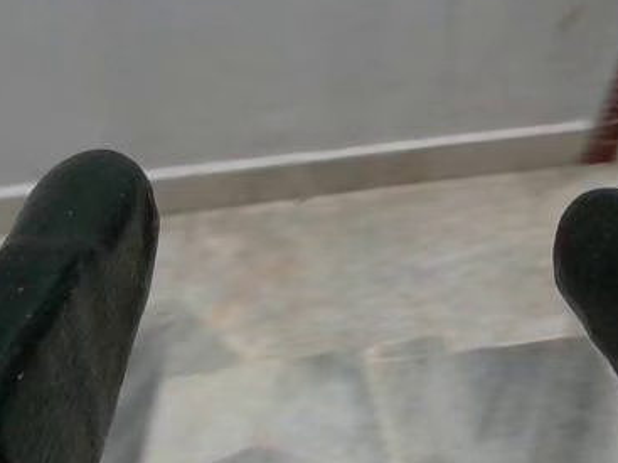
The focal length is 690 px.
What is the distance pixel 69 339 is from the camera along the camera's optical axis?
6.9 cm

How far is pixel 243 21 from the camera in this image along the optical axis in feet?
2.814

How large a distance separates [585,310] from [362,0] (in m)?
0.825

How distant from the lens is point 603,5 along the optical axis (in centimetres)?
92.7

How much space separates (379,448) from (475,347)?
19.1cm

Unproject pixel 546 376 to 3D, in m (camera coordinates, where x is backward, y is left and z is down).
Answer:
(-0.905, -0.311, 0.189)

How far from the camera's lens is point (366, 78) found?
0.955 metres

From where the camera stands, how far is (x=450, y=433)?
0.865 metres

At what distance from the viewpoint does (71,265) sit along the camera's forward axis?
7.1 cm

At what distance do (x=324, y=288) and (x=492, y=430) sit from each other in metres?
0.293

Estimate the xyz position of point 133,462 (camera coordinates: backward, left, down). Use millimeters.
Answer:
(-850, 211, 276)

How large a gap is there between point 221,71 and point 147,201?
2.760ft

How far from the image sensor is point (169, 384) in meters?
0.906

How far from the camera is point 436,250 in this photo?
1.033m

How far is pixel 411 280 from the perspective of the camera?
1000mm

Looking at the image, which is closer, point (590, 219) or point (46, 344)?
point (46, 344)

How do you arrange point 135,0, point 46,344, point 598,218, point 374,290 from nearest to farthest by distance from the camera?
point 46,344 → point 598,218 → point 135,0 → point 374,290

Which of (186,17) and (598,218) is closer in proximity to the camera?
(598,218)

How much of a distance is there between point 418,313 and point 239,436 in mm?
291

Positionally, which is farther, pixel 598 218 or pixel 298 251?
pixel 298 251

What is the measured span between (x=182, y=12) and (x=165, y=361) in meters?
0.453

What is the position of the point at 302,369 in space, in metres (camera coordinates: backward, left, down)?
(-0.916, 0.009, 0.180)

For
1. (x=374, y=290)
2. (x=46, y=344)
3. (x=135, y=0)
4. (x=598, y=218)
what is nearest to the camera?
(x=46, y=344)
